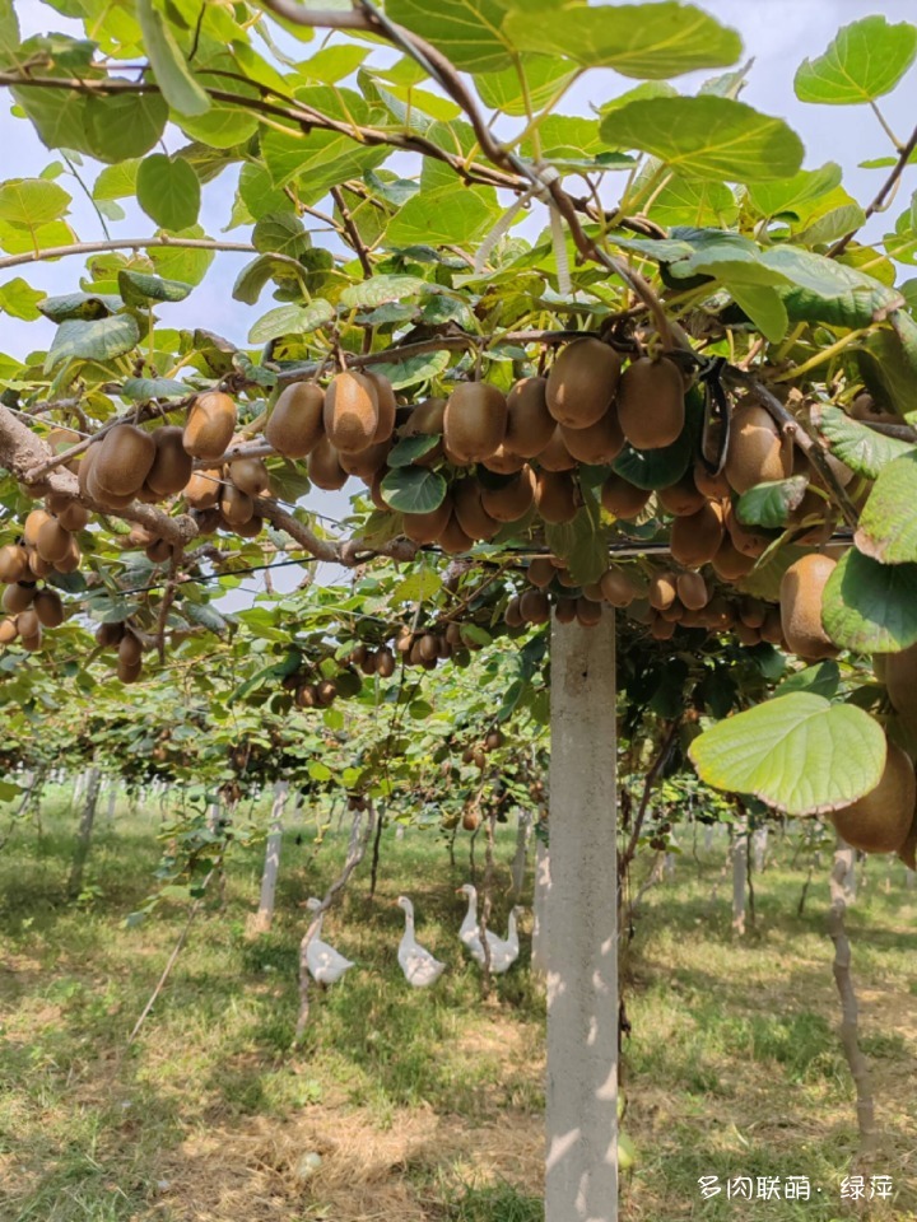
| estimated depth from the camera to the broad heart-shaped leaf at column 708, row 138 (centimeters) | 74.3 |
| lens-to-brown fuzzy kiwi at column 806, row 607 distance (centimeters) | 78.1 |
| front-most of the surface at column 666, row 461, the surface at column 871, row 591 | surface at column 871, row 591 |
